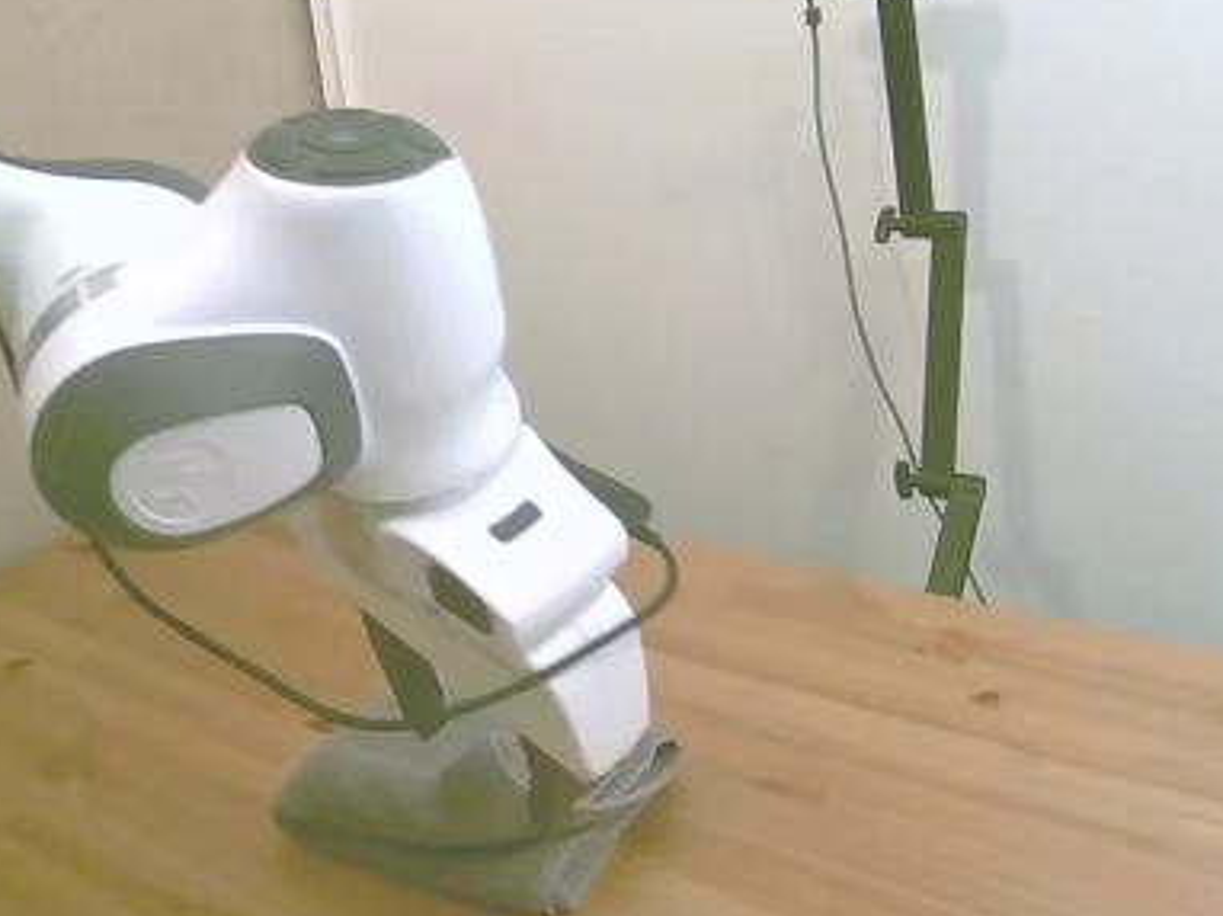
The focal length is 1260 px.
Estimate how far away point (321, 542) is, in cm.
59.3
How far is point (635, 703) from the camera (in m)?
0.486
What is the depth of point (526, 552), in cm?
46.1
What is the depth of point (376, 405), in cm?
44.1
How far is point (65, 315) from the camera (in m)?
0.432
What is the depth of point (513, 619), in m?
0.446
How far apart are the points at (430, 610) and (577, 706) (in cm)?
8.9
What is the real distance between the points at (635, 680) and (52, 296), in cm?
26.1
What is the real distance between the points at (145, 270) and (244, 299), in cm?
3.9
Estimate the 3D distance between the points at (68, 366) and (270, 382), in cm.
6.6
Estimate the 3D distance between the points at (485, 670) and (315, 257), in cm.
20.6
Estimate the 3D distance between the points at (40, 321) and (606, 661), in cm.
24.2
